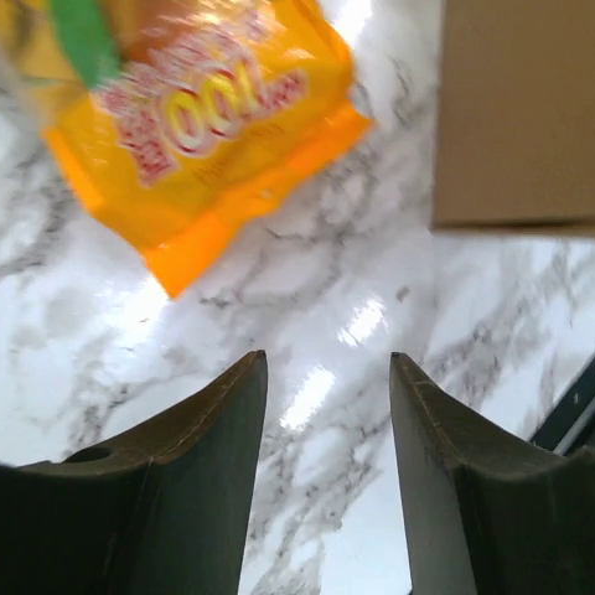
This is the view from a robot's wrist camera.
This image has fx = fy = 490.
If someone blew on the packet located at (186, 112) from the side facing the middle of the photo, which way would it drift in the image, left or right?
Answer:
left
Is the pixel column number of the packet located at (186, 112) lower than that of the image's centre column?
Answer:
yes
